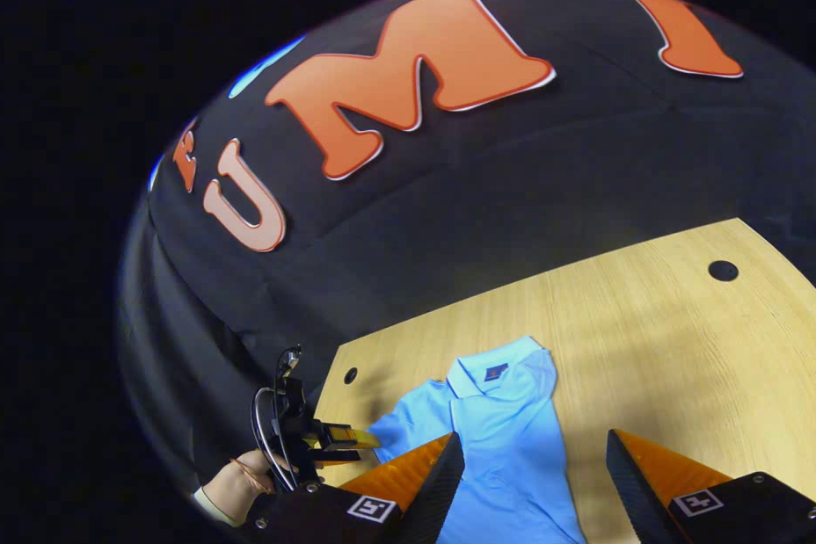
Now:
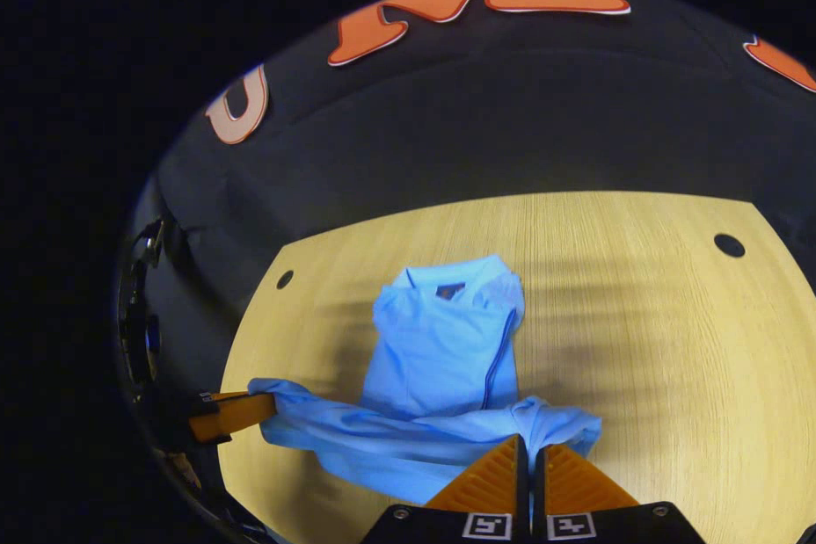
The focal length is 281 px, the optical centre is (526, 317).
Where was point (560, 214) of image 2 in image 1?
[572, 286]
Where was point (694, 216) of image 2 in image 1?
[687, 253]
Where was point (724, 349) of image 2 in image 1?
[732, 369]
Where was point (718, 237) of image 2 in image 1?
[712, 266]
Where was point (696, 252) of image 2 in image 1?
[694, 288]
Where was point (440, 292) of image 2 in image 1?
[489, 373]
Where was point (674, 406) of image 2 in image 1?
[695, 429]
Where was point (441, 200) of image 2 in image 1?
[472, 293]
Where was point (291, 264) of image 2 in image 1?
[352, 361]
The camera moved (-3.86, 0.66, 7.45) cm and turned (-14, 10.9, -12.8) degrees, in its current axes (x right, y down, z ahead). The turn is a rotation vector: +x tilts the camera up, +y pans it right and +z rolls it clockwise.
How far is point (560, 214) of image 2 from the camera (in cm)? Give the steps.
Same point in image 1: (572, 286)
Lens distortion: too large to triangulate
Depth ≈ 41.9 cm
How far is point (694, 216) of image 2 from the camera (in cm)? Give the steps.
Same point in image 1: (687, 253)
Lens distortion: too large to triangulate
Depth ≈ 38.8 cm
